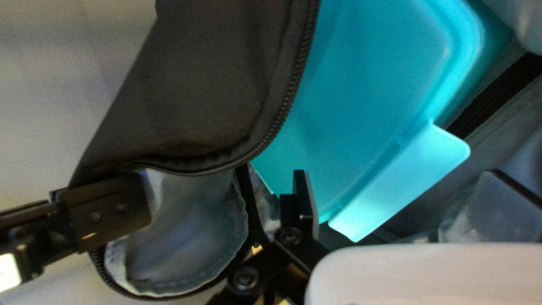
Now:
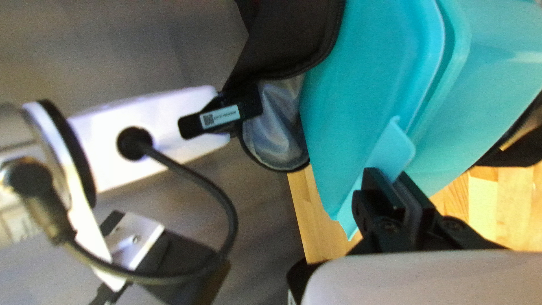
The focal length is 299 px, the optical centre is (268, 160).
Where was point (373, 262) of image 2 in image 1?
on the gripper
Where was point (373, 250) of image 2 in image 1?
on the gripper
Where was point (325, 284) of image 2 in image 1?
on the gripper
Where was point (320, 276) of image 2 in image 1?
on the gripper
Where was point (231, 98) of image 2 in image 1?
moved
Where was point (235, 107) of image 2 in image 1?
moved
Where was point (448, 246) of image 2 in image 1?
on the gripper
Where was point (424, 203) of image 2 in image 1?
on the gripper
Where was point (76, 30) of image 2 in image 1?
out of view
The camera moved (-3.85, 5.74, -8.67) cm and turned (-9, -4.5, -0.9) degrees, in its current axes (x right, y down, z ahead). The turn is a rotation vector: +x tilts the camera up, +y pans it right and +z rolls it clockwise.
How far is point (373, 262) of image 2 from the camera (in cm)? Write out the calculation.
Same point in image 1: it moves with the camera, so can't triangulate
Depth: about 7.8 cm
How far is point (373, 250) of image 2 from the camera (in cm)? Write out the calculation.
Same point in image 1: it moves with the camera, so can't triangulate
Depth: about 8.0 cm
